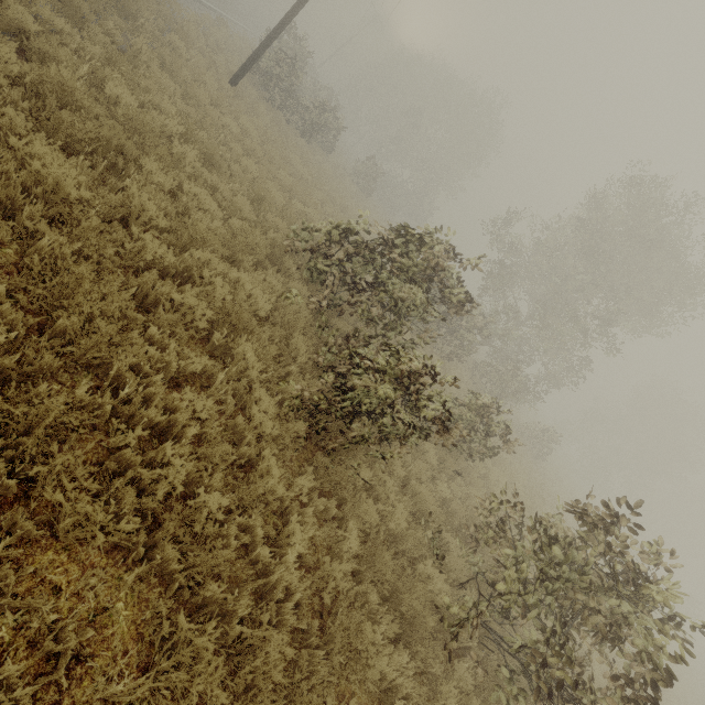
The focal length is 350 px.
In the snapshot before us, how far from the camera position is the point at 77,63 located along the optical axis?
553 cm

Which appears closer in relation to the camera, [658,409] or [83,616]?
[83,616]

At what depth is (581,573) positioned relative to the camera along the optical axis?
4.46 metres

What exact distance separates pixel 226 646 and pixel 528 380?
2144cm

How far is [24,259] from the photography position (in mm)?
3361

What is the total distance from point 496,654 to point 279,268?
859 centimetres

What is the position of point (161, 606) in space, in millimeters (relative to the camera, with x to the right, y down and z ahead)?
(-1541, 2047, 2842)

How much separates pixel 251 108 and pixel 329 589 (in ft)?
54.2

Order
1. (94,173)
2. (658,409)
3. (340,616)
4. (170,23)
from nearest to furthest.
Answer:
(340,616) < (94,173) < (170,23) < (658,409)

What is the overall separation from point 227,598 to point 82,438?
1.91 meters

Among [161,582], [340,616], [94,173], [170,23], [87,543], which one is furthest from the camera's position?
[170,23]

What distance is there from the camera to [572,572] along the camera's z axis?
14.7 ft

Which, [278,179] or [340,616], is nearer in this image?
[340,616]

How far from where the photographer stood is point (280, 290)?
7055mm

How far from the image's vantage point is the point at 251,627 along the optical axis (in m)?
3.12

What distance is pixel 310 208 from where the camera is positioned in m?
12.1

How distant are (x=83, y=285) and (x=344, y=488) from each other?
4.13 meters

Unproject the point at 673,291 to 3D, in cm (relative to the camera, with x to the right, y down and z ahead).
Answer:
(1718, -327, 1886)

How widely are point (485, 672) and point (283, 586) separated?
13.3 ft

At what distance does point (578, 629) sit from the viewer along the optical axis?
5.27m

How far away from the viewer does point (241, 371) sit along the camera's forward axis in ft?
17.0

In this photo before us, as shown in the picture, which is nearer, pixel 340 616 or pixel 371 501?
pixel 340 616

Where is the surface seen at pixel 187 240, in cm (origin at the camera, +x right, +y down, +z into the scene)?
(-264, -179, 566)
